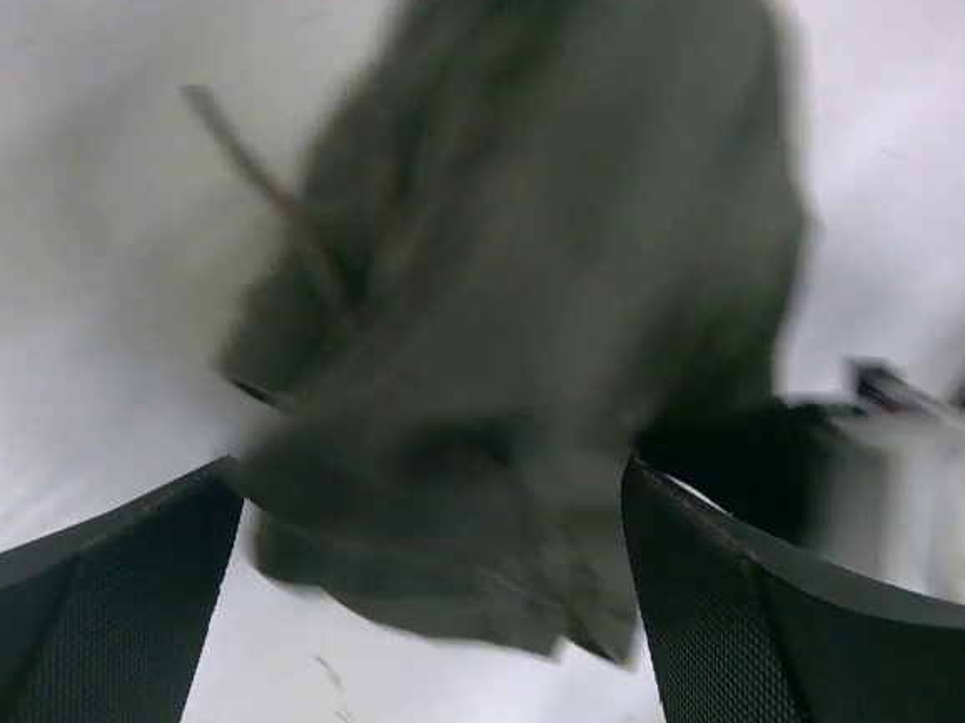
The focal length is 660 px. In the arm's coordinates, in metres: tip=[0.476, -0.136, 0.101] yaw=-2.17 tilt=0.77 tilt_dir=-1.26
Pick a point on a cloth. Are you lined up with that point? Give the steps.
Cloth: pixel (551, 206)
Where the gripper would land if it went straight down: (303, 375)
Gap right in the picture: about 0.075 m
Gap up in the picture: about 0.055 m
Picture right, in the arm's axes = (cos(yaw), sin(yaw)) = (cos(-2.17), sin(-2.17)) = (-0.564, -0.826)
Picture up, in the arm's axes = (-sin(yaw), cos(yaw)) = (0.826, -0.564)
Move = gap right * picture right + gap up * picture up = 0.075 * (-0.564, -0.826) + 0.055 * (0.826, -0.564) = (0.003, -0.093) m
Target = tip + move = (0.476, -0.136) + (0.003, -0.093) = (0.479, -0.229) m
Distance to move = sqrt(0.003^2 + (-0.093)^2) = 0.093 m
Lined up (within 0.02 m)? 0.093 >= 0.02, so no
